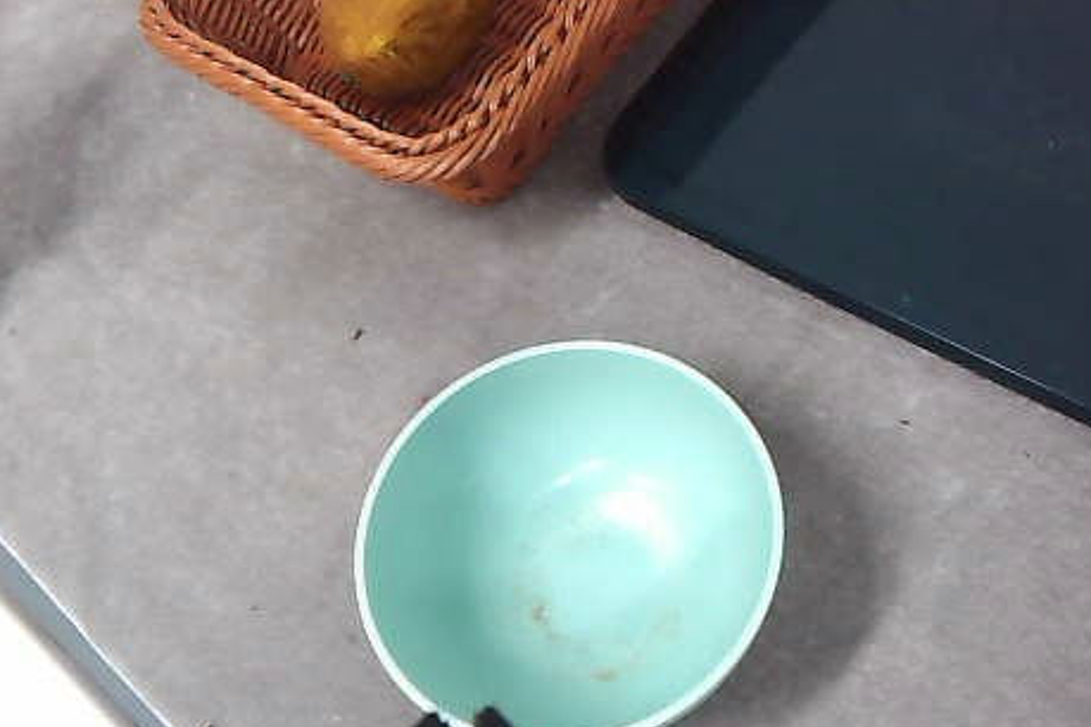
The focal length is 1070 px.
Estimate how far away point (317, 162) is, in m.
0.456
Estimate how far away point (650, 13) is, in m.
0.410
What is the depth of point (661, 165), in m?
0.395
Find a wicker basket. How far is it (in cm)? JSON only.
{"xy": [229, 5], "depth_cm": 45.8}
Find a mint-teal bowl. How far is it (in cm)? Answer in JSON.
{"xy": [566, 552], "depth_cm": 34.9}
